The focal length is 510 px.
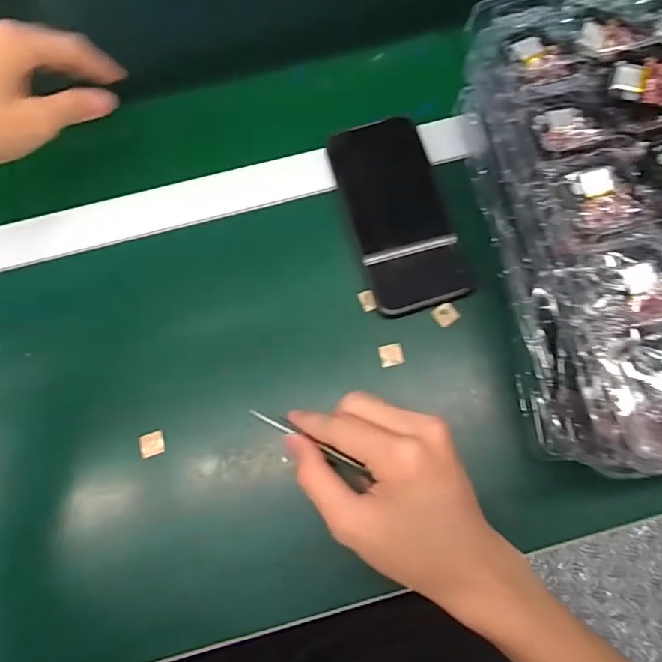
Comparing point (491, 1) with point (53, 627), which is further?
point (53, 627)

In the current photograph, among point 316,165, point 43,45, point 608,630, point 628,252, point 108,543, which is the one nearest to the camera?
point 628,252

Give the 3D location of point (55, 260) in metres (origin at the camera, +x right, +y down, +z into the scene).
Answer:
(-0.228, -0.060, 0.437)

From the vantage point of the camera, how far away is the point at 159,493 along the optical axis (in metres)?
0.49

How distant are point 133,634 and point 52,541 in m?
0.10

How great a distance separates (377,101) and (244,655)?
0.53 metres

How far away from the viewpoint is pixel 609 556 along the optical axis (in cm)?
91.8

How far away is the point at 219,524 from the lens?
495 mm

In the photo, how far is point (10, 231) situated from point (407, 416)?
1.174 ft

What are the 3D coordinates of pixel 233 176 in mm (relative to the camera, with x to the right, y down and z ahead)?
(-85, -136, 443)

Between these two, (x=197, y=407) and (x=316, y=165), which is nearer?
(x=316, y=165)

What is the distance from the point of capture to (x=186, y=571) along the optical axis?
47.9cm

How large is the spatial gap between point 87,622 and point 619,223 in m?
0.49

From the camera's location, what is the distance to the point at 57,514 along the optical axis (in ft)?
1.47

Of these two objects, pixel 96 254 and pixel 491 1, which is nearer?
pixel 491 1

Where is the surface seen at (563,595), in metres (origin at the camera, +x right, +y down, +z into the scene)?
(0.420, 0.474, 0.909)

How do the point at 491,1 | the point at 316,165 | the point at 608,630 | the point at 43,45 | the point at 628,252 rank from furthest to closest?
the point at 608,630
the point at 316,165
the point at 43,45
the point at 491,1
the point at 628,252

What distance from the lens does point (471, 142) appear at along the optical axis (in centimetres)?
37.6

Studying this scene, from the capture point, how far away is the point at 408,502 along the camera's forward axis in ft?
0.91

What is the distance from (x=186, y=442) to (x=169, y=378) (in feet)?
0.21

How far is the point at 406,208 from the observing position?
1.226 ft

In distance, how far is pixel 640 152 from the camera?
26.5 cm

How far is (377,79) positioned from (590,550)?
907 mm
